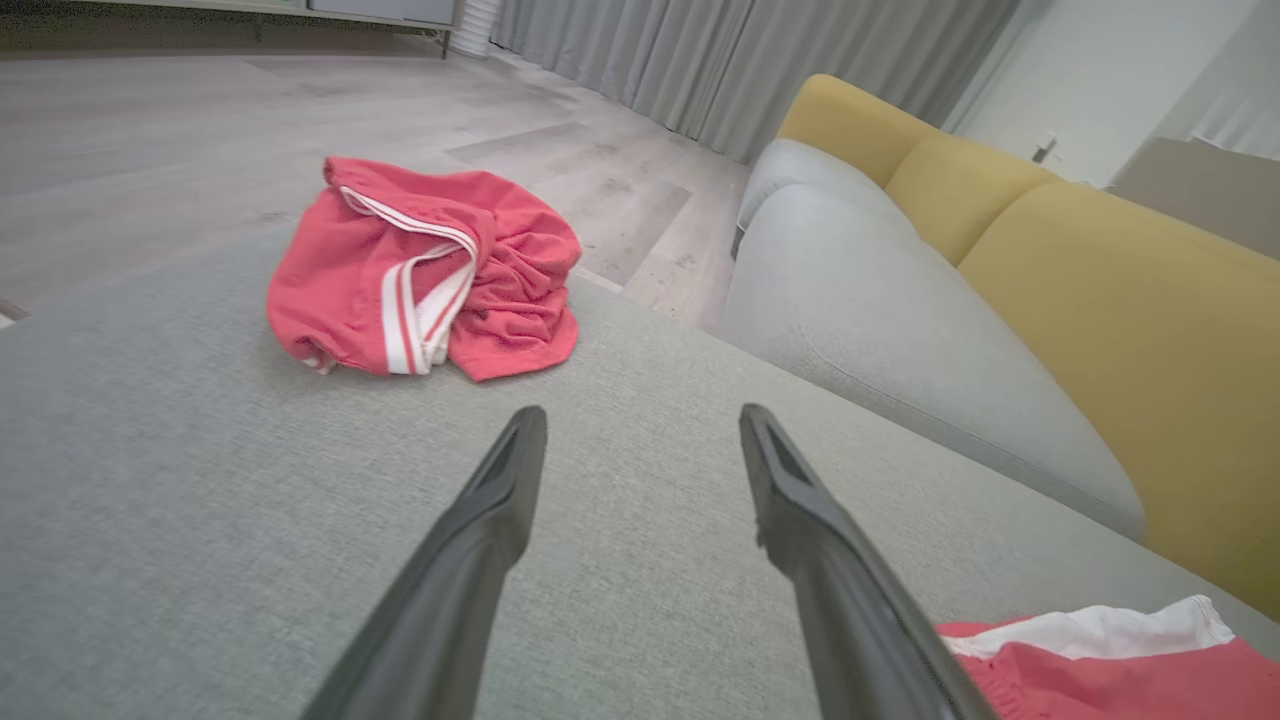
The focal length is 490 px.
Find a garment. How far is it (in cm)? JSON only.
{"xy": [428, 261], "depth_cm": 28.3}
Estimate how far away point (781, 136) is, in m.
2.622
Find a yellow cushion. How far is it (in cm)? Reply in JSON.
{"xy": [957, 181], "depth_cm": 174.8}
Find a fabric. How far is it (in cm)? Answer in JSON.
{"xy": [851, 306], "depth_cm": 69.8}
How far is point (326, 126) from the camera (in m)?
1.364
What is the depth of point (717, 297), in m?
1.461
